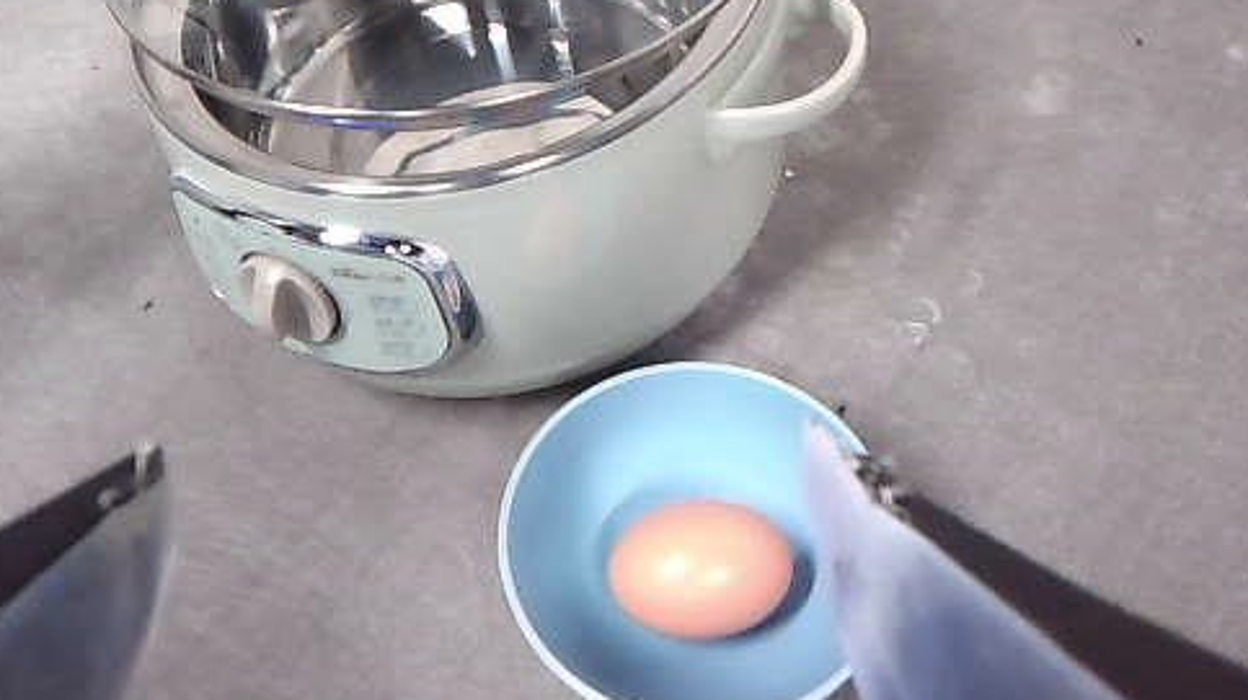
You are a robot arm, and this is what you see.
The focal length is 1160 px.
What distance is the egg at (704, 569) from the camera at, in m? 0.366 meters
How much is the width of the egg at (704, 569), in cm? 6.0 centimeters
